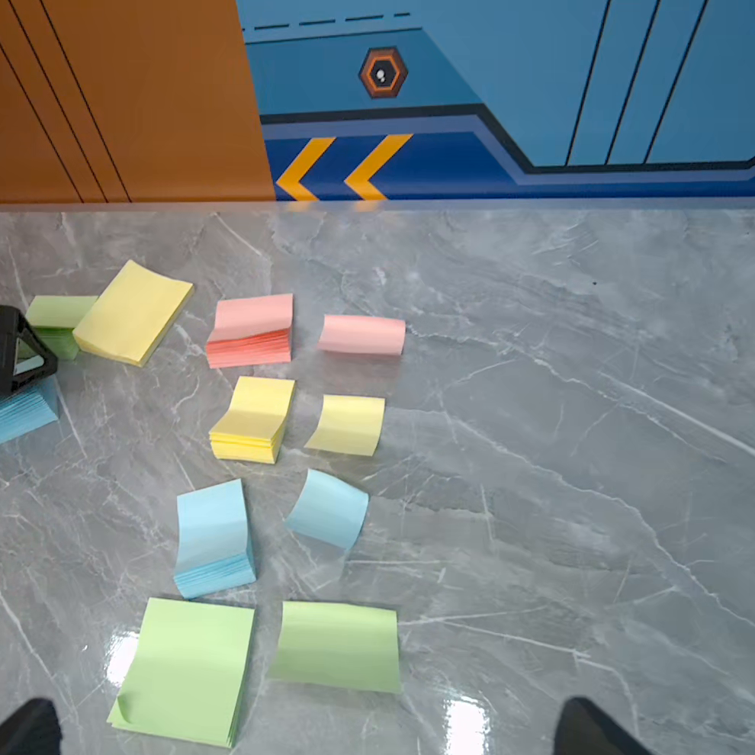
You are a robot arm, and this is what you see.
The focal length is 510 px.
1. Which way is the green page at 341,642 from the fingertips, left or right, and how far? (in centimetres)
right: 2.0 centimetres
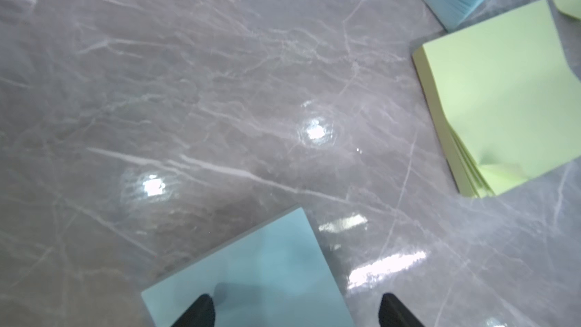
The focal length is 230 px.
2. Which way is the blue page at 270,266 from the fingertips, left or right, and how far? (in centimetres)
left: 1.3 centimetres
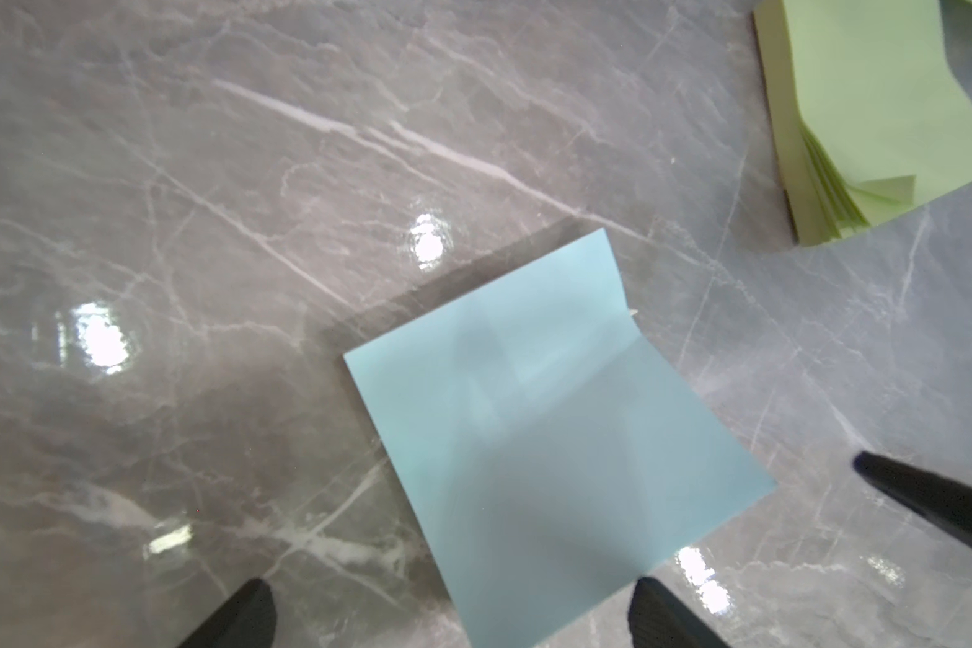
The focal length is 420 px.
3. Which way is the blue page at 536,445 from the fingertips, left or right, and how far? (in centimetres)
right: 2.1 centimetres
